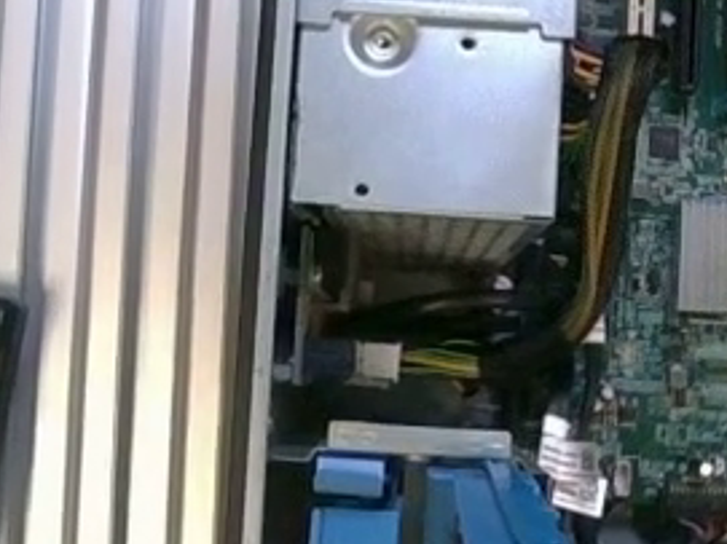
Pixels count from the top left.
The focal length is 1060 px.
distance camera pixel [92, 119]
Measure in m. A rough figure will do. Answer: about 0.42 m
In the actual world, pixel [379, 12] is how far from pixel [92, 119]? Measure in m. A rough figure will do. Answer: about 0.21 m
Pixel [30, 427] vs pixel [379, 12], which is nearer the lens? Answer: pixel [379, 12]
